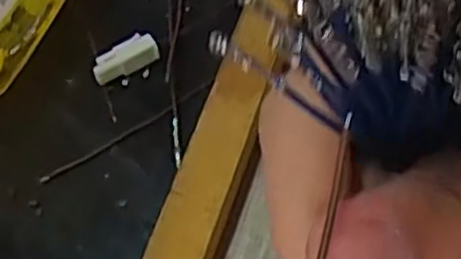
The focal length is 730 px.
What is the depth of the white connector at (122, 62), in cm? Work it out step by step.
Edges: (94, 77), (156, 42)
True size ~ 2.7 cm
Size in the image = sqrt((156 - 94)**2 + (77 - 42)**2) = 71 px
Depth = focal length * true size / size in the image = 730 * 2.7 / 71 = 27.8 cm
